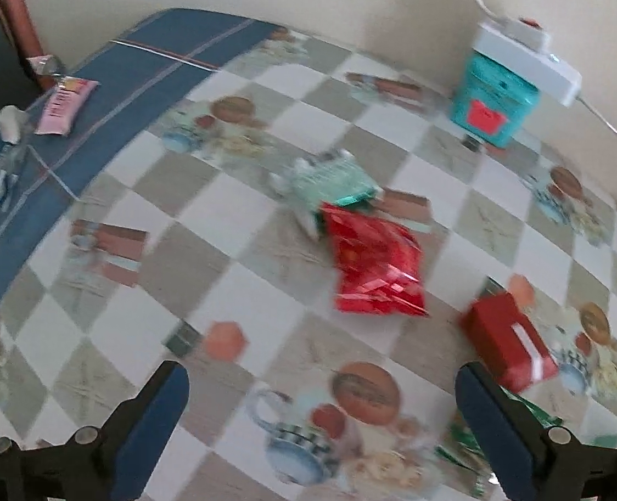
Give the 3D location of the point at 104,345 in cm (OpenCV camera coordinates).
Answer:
(-15.7, 7.0, 21.7)

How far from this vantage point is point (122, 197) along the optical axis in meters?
0.277

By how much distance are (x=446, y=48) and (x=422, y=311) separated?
0.320 m

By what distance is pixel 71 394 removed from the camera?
7.75 inches

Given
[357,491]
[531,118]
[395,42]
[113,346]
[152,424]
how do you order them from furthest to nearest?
[395,42] > [531,118] > [113,346] > [357,491] > [152,424]

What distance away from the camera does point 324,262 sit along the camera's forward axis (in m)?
0.255

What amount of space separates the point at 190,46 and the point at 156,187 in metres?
0.264

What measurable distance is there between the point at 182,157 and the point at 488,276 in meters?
0.296

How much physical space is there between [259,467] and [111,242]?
215mm

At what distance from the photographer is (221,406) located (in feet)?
0.671

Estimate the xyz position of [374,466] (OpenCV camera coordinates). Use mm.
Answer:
(43, 144, 188)

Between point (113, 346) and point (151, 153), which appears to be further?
point (151, 153)

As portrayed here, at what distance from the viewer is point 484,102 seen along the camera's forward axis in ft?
0.946

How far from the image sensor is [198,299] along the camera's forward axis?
23.8 centimetres

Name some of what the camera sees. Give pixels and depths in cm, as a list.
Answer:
- red box (511, 347): 19.2 cm
- red foil packet (376, 267): 21.1 cm
- pale green packet (330, 179): 25.6 cm

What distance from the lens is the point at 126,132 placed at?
0.317m

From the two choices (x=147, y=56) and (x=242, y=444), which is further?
(x=147, y=56)

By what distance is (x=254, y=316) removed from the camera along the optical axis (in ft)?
0.768
